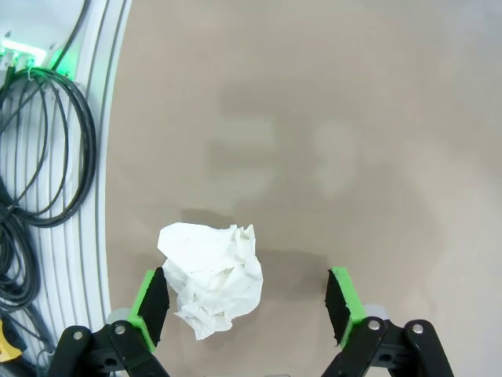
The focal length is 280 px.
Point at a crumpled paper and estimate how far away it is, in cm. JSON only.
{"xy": [213, 287], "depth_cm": 12.5}
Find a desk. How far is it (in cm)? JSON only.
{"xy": [353, 118], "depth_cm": 13.4}
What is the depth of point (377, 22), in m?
0.125
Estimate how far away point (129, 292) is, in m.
0.162
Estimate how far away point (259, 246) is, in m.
0.148
